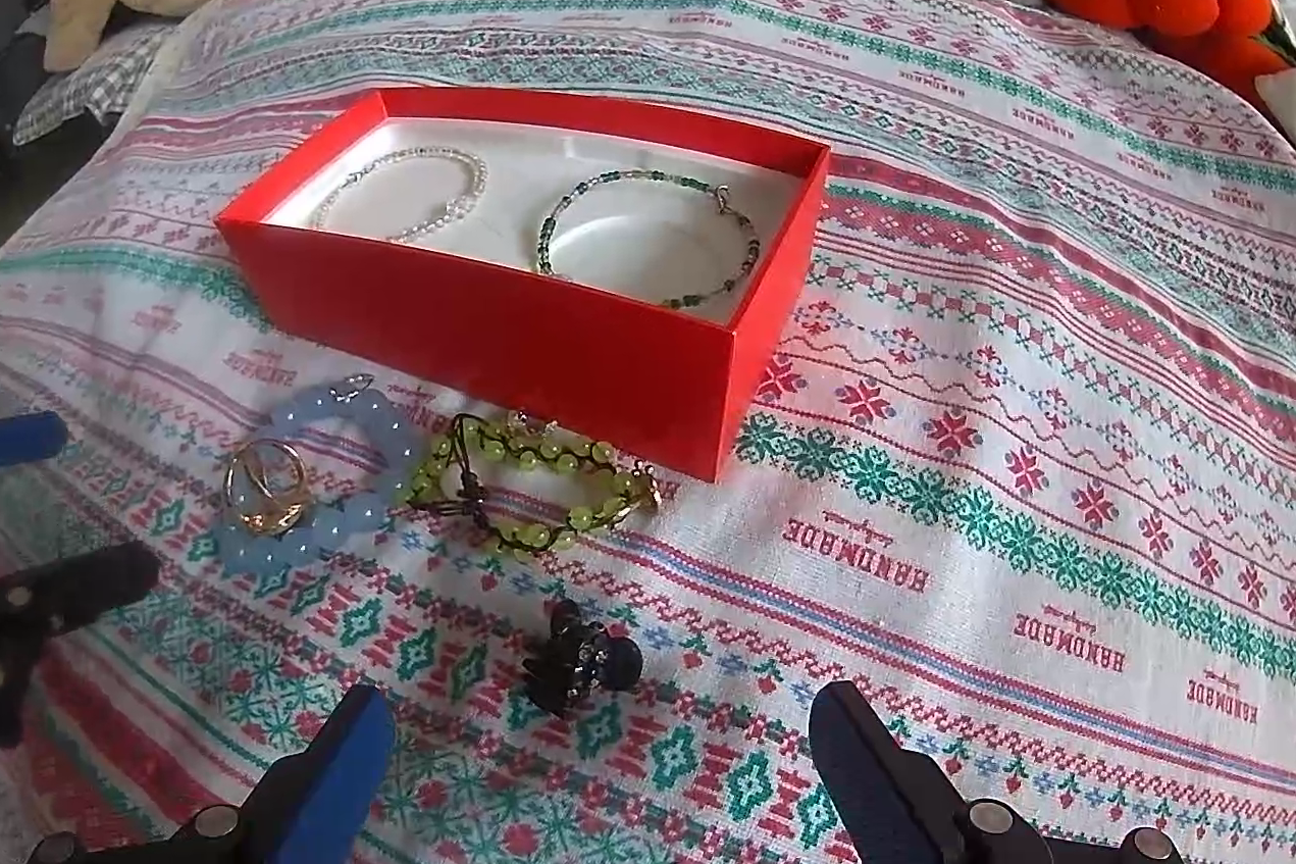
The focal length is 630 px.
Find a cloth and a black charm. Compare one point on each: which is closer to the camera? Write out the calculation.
Cloth: pixel (1073, 476), depth ≈ 16.0 cm
Black charm: pixel (580, 661), depth ≈ 13.4 cm
Depths: 13.4 < 16.0
Closer: black charm
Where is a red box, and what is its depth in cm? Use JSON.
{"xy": [654, 379], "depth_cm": 14.2}
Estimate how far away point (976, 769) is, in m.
0.131
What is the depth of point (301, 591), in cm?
16.2
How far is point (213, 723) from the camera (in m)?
0.139
